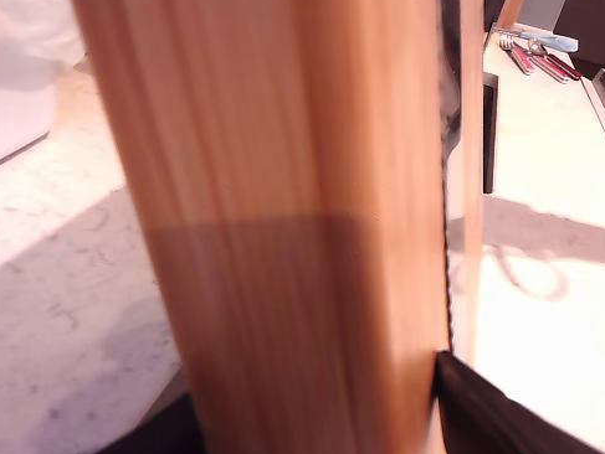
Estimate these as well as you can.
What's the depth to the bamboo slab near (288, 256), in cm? Depth: 7.4 centimetres.
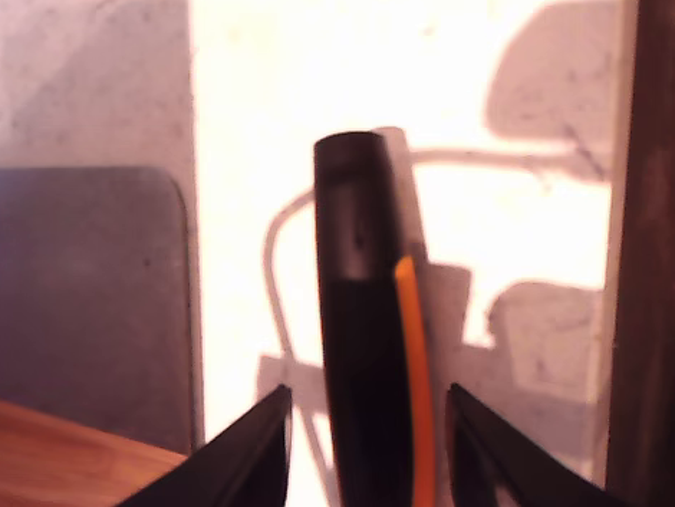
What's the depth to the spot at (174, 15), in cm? Depth: 21.5 centimetres.
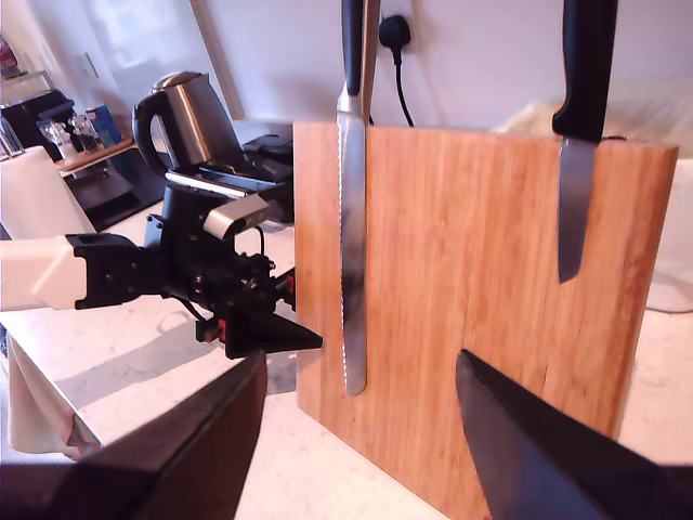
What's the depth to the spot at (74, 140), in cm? Depth: 156.8 centimetres.
